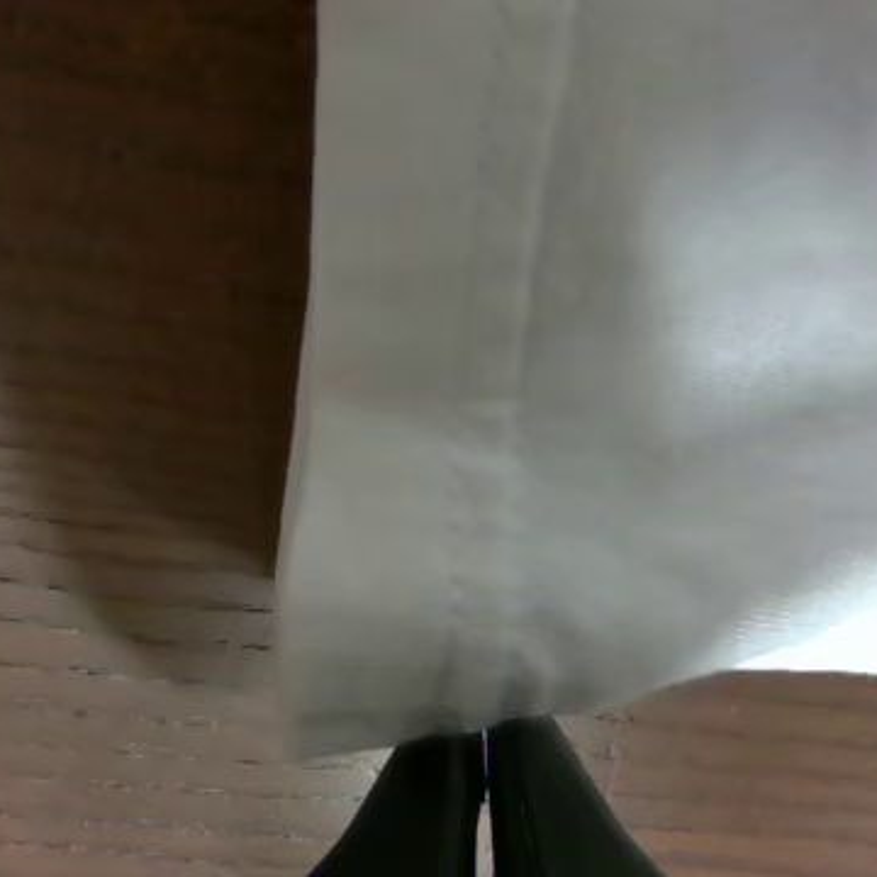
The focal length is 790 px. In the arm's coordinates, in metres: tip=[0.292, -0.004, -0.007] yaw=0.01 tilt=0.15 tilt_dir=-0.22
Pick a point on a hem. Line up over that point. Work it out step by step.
Hem: at (432, 490)
Where the gripper would land: (470, 693)
Offset right in the picture ≈ -0.004 m
Offset up in the picture ≈ 0.030 m
Picture right, in the arm's axes = (cos(yaw), sin(yaw)) = (cos(0.01), sin(0.01)) = (1.000, 0.010)
Picture up, in the arm's axes = (-sin(yaw), cos(yaw)) = (-0.010, 1.000)
Move = offset right * picture right + offset up * picture up = -0.004 * (1.000, 0.010) + 0.030 * (-0.010, 1.000) = (-0.004, 0.030) m
Target = tip + move = (0.292, -0.004) + (-0.004, 0.030) = (0.288, 0.026) m
Length of the move = sqrt((-0.004)^2 + 0.030^2) = 0.030 m
Lined up to begin with (within 0.02 m)? 0.030 >= 0.02, so no
